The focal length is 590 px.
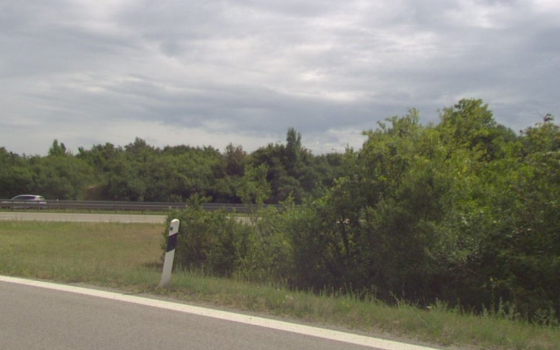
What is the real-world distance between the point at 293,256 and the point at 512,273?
5155 millimetres

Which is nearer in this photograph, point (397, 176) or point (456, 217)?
point (456, 217)

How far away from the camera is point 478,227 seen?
11094mm

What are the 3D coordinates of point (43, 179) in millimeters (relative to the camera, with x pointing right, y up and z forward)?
(-25468, -463, 60798)

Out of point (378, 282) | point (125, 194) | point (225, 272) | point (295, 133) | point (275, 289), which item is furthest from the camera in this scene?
point (295, 133)

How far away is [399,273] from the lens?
12266 mm

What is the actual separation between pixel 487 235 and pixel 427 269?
1.44 m

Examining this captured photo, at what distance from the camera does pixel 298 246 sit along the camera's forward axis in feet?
47.6

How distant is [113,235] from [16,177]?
3859 cm

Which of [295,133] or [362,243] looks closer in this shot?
[362,243]

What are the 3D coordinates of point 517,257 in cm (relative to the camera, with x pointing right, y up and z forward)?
(383, -132, 1000)

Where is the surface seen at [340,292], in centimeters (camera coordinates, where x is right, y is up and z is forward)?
(135, -261, 1359)

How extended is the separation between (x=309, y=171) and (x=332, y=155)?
5.87 meters

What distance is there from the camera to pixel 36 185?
6070 centimetres

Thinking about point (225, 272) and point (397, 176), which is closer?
point (397, 176)

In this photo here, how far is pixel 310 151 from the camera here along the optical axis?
224ft

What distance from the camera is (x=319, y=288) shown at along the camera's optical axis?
14.3 meters

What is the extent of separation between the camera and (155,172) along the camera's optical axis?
65.6 m

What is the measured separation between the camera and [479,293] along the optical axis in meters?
11.3

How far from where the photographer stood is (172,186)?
6267 cm

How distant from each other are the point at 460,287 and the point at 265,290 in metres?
4.65

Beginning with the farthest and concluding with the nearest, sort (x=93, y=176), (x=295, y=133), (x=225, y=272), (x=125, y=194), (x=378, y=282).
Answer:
(x=93, y=176), (x=295, y=133), (x=125, y=194), (x=225, y=272), (x=378, y=282)

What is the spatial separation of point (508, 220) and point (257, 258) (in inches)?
299
